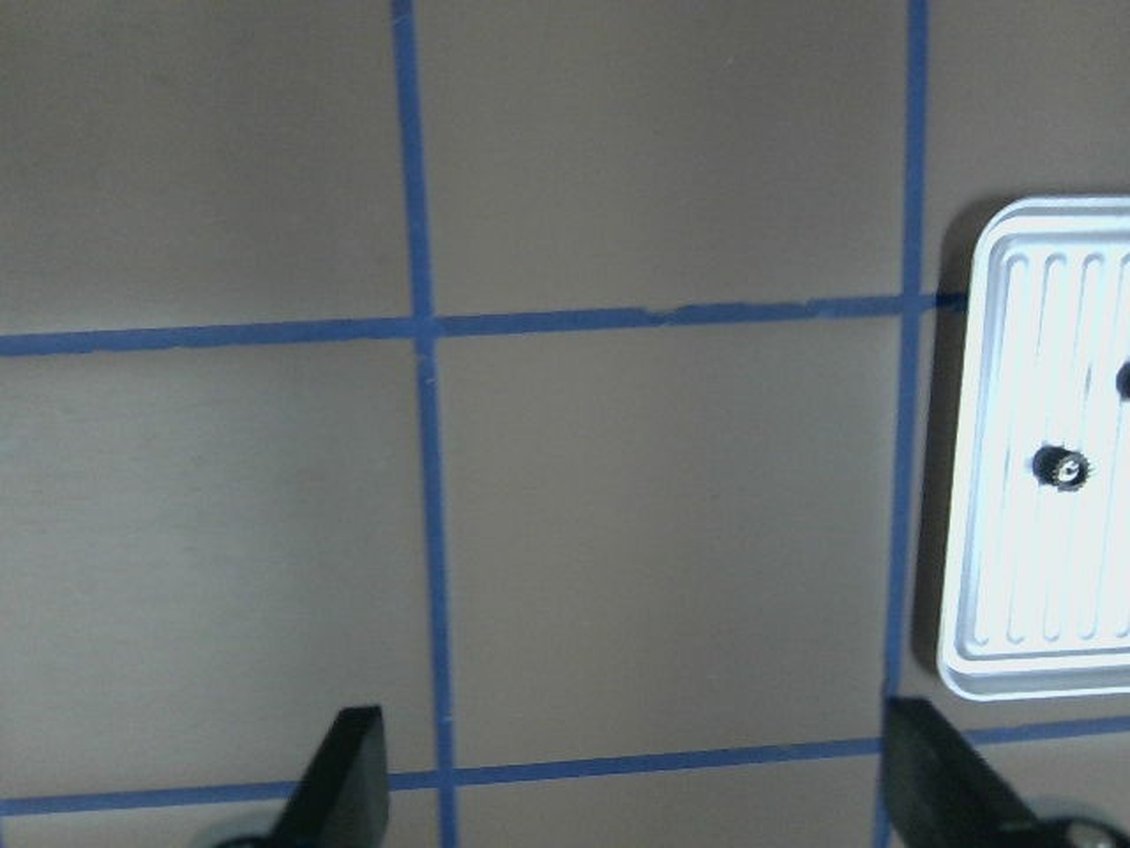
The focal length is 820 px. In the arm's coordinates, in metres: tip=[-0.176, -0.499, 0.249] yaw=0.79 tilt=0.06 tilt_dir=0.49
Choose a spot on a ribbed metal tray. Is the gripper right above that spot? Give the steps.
Ribbed metal tray: pixel (1037, 548)
Spot straight below the gripper: (564, 474)
Error right in the image ≈ 0.250 m
Error up in the image ≈ -0.051 m
Image right, in the arm's axes = (cos(yaw), sin(yaw)) = (cos(0.79), sin(0.79)) = (0.704, 0.710)
Image up, in the arm's axes = (-sin(yaw), cos(yaw)) = (-0.710, 0.704)
Move = error right * image right + error up * image up = 0.250 * (0.704, 0.710) + (-0.051) * (-0.710, 0.704) = (0.212, 0.142) m
Goal = tip + move = (-0.176, -0.499) + (0.212, 0.142) = (0.036, -0.357) m
Length of the move = sqrt(0.212^2 + 0.142^2) = 0.255 m
Lined up (within 0.02 m)? 0.255 >= 0.02, so no
